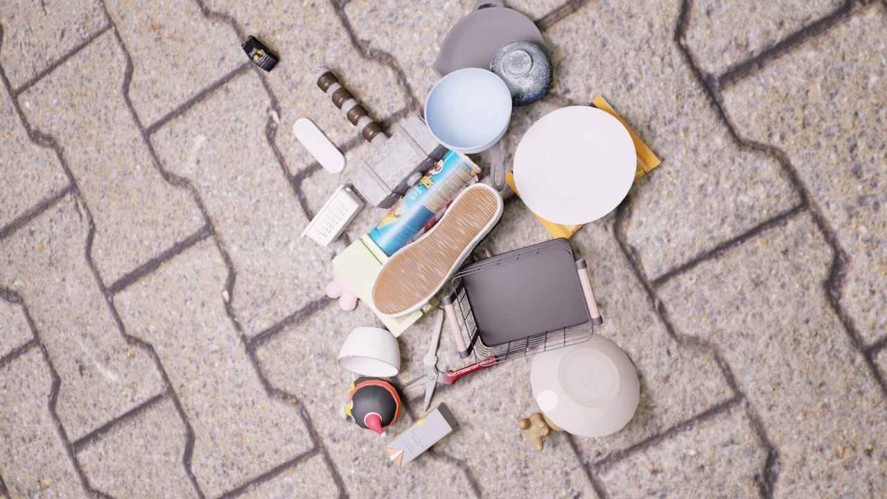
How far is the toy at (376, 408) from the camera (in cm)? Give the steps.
Edge pixels: (383, 379), (365, 428)
Actual span across the view ≈ 9.7 cm
Apparent span = √((383 − 365)² + (428 − 379)²) = 52 px
Focal length ≈ 640 px
Distance = focal length × actual span / apparent span = 640 × 9.7 / 52 = 119.4 cm
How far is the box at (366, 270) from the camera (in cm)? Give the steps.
Edge pixels: (348, 245), (418, 319)
Actual span across the view ≈ 18.6 cm
Apparent span = √((418 − 348)² + (319 − 245)²) = 102 px
Distance = focal length × actual span / apparent span = 640 × 18.6 / 102 = 116.7 cm
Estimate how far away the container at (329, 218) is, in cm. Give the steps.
Edge pixels: (352, 186), (310, 238)
Actual span across the view ≈ 12.8 cm
Apparent span = √((352 − 310)² + (238 − 186)²) = 67 px
Distance = focal length × actual span / apparent span = 640 × 12.8 / 67 = 122.3 cm
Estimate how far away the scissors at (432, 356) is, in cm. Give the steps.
Edge pixels: (441, 309), (424, 411)
Actual span across the view ≈ 19.4 cm
Apparent span = √((441 − 424)² + (411 − 309)²) = 103 px
Distance = focal length × actual span / apparent span = 640 × 19.4 / 103 = 120.5 cm
